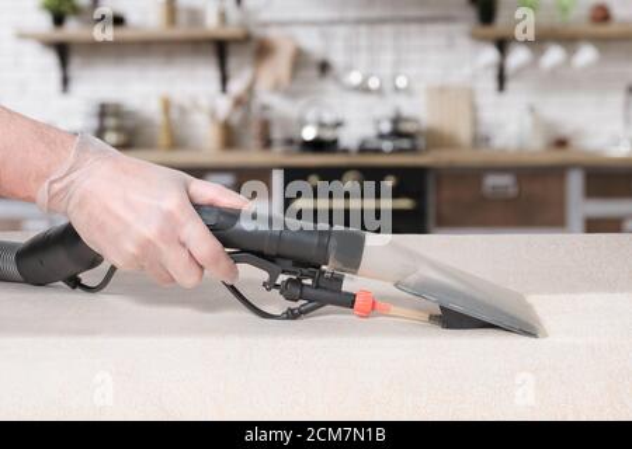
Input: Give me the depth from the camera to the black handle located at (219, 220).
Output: 1.140 m, roughly.
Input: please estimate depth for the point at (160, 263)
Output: It's roughly 1.157 m from the lens.
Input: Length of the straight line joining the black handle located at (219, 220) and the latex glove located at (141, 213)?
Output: approx 0.063 m
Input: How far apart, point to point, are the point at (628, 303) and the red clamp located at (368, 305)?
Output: Approximately 0.207 m.
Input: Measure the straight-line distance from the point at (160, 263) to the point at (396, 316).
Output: Around 0.190 m.
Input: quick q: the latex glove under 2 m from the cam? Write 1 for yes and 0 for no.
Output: 1
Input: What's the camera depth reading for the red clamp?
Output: Estimated at 1.133 m.
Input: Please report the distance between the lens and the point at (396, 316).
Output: Looks like 1.140 m.
